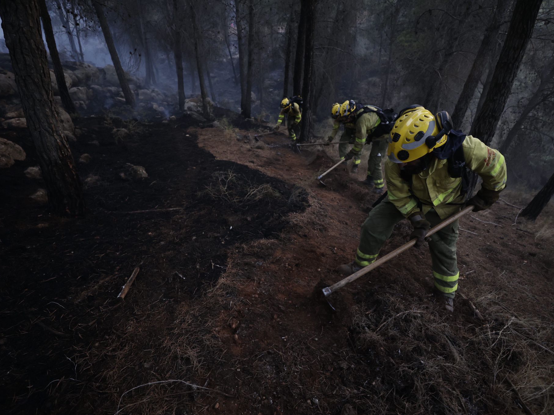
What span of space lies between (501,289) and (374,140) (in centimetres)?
400

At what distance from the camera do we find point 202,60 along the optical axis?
22.1m

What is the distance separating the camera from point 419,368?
2122 mm

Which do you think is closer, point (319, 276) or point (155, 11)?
point (319, 276)

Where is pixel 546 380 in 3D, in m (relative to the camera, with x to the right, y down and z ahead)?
(2.24, 1.43, 2.09)

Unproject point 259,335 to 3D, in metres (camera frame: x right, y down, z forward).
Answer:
(-0.17, 1.27, 2.46)

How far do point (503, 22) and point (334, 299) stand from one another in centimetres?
939

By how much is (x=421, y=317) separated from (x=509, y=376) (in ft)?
2.38

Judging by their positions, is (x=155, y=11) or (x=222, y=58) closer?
(x=155, y=11)

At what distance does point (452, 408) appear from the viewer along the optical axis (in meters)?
1.90

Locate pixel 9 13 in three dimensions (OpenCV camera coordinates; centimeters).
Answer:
(-345, -251, 315)

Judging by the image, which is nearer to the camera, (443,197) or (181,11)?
(443,197)

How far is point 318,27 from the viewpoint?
565 inches

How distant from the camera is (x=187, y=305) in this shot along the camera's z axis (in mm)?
2720

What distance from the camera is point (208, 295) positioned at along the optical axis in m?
2.82

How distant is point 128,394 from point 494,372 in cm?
304

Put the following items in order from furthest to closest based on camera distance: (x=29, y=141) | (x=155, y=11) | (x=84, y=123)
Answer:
(x=155, y=11)
(x=84, y=123)
(x=29, y=141)

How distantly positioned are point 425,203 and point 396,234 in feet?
5.34

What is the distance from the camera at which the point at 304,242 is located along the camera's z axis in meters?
3.93

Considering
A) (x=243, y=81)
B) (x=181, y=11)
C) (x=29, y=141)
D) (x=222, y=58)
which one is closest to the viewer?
(x=29, y=141)

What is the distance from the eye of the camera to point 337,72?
60.7 feet

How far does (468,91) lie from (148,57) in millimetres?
28544

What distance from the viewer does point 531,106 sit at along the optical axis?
36.6ft
